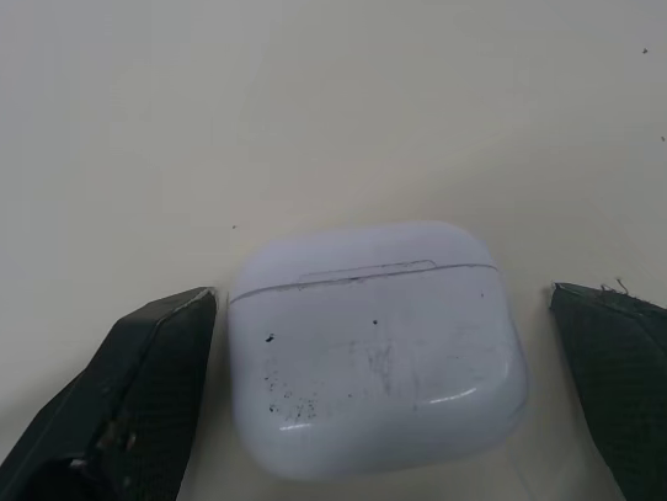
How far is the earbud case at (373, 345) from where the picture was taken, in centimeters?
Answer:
The earbud case at (373, 345) sits about 8 centimeters away.
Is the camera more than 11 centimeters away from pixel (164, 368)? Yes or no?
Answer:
No
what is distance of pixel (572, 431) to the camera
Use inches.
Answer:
About 3 inches.
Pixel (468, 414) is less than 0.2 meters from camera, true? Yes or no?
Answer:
Yes
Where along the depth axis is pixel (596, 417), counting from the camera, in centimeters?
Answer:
About 8 centimeters from the camera.
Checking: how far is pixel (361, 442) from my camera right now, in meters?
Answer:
Roughly 0.07 meters from the viewpoint.
